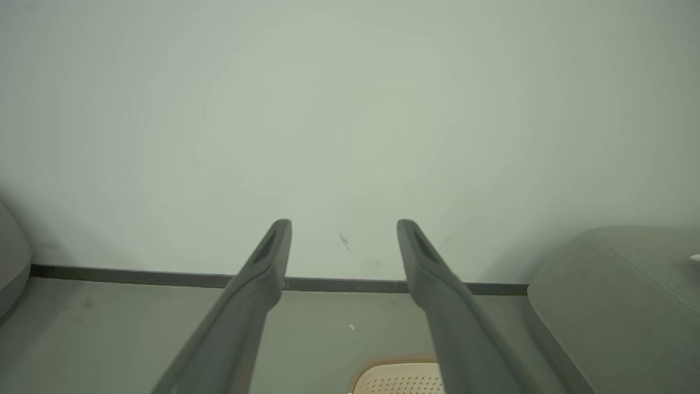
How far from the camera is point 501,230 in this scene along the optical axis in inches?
26.03

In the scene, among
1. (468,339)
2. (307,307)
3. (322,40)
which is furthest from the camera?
(307,307)

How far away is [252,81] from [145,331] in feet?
1.858

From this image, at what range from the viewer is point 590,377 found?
46.7 cm

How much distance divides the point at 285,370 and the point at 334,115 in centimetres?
51.4

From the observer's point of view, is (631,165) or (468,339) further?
(631,165)

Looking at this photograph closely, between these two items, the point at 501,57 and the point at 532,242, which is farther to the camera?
the point at 532,242

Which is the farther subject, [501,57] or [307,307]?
[307,307]

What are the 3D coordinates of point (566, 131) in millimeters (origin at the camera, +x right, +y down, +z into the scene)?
(444, -116, 536)

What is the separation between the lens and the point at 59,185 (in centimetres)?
56.7

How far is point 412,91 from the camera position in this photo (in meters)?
0.494

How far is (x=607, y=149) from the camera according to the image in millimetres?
554

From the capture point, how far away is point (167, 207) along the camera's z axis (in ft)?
1.989

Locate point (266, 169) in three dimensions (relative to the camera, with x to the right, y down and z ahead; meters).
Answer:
(-0.177, -0.038, 0.564)

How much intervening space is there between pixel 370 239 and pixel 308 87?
38.1cm

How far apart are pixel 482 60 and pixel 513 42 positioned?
58 millimetres

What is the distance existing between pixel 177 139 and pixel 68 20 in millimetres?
253

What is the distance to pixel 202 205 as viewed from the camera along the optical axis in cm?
60.6

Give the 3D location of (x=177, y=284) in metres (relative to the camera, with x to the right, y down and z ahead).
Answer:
(-0.436, 0.246, 0.658)

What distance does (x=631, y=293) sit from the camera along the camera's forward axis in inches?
16.82

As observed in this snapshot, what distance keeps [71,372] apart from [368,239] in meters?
0.645

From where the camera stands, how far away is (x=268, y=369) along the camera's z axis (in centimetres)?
52.0

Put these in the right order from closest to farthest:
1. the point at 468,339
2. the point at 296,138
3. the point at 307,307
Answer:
the point at 468,339
the point at 296,138
the point at 307,307
